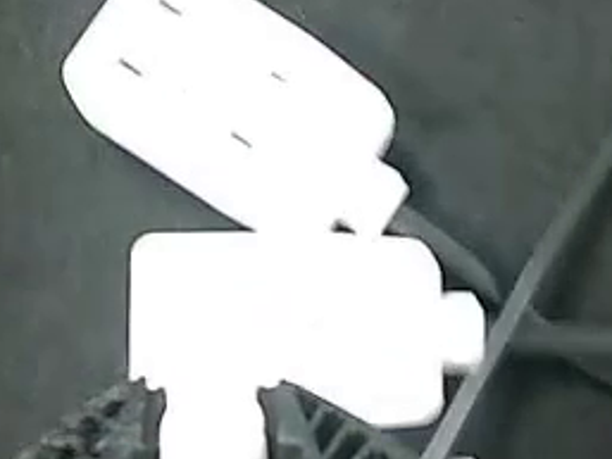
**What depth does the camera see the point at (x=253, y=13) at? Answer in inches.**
It's about 7.2 inches away.

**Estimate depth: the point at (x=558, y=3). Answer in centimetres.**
I'd estimate 19.4 centimetres.

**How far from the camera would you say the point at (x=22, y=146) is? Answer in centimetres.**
The depth is 20.0 centimetres.

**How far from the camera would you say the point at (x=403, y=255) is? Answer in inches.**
That's 6.7 inches.

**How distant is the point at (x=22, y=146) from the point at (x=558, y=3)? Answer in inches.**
Best guess: 3.9 inches.

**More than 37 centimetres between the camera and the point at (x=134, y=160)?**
no

